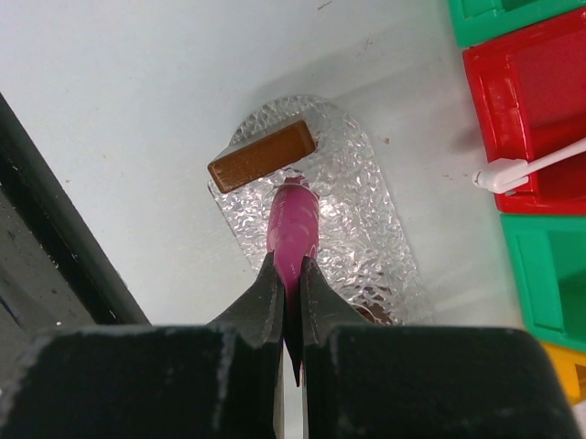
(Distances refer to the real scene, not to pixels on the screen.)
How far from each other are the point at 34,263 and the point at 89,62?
6.75 inches

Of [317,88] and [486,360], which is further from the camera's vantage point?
[317,88]

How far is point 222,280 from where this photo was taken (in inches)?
12.18

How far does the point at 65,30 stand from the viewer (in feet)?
0.797

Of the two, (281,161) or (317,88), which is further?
(317,88)

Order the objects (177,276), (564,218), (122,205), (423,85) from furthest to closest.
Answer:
(177,276)
(122,205)
(423,85)
(564,218)

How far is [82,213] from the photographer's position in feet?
0.936

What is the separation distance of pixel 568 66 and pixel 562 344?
0.701 feet

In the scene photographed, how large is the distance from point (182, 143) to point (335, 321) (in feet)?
0.744

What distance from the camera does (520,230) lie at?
25.9cm

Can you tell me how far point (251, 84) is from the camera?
25.8 cm

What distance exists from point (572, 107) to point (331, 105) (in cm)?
18.2

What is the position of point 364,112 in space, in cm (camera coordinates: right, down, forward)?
(5.0, -8.2, 26.7)

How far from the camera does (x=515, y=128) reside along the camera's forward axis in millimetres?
231

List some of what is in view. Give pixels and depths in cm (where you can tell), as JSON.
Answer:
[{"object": "magenta toothpaste tube", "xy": [293, 229], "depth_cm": 14.6}, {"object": "red bin", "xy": [536, 101], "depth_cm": 26.5}, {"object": "white toothbrush", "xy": [531, 166], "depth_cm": 23.0}, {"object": "clear bumpy tray", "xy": [366, 229]}]

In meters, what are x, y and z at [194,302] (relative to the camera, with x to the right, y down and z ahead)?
(-0.091, 0.071, 0.316)

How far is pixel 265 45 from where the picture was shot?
0.250 m

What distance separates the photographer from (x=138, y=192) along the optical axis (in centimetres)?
28.2
